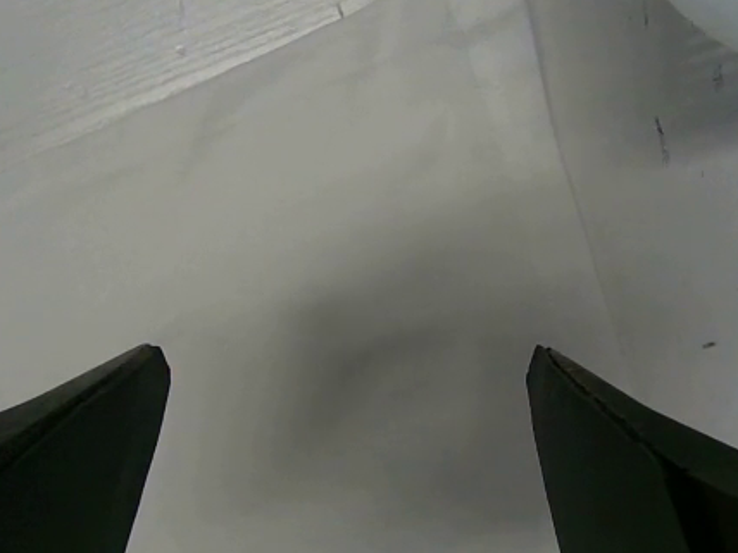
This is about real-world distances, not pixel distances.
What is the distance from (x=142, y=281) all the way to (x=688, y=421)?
188 millimetres

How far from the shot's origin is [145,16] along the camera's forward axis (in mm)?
209

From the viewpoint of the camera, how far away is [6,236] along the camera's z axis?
0.724 ft

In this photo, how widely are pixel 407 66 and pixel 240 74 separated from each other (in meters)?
0.05

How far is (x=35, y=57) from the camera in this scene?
0.21 m

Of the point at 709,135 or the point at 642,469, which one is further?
the point at 709,135

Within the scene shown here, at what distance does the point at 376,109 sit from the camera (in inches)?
8.30

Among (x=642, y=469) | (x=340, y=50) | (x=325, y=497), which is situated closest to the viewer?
(x=642, y=469)

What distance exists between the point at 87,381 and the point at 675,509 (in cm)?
9.5

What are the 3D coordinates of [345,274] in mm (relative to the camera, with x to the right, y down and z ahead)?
(-8, 0, 219)

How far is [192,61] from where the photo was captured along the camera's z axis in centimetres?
21.0

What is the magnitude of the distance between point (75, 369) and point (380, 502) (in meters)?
0.11

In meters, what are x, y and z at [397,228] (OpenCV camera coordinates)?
(0.009, -0.015, 0.216)

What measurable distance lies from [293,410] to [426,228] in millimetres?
75

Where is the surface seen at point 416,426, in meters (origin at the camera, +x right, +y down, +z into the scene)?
(0.016, 0.051, 0.226)

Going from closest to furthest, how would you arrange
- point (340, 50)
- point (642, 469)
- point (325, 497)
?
point (642, 469), point (340, 50), point (325, 497)

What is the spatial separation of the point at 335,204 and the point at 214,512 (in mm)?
115

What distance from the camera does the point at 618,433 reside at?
0.10m

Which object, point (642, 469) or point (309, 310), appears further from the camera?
point (309, 310)

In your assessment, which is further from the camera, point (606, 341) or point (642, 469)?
point (606, 341)

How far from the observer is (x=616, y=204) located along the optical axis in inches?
8.40

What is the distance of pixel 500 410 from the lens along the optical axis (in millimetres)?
225

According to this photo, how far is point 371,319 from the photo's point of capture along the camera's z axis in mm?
221
